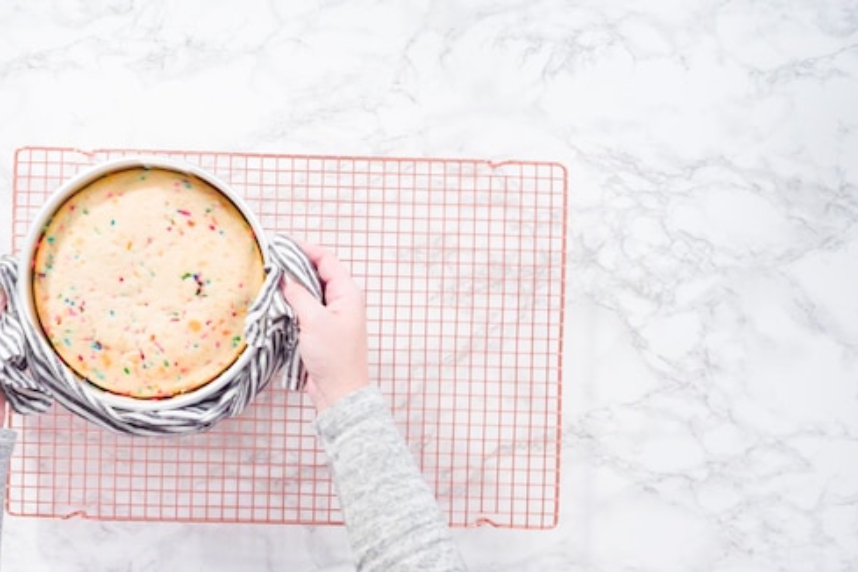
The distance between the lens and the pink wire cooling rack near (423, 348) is 1.321 m.
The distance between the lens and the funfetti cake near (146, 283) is 1.138 m.
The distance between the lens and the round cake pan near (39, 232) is 1.142 m.
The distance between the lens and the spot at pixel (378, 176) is 1.318 m.
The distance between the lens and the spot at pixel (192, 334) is 1.139 m.
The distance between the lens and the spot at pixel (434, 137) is 1.343 m.
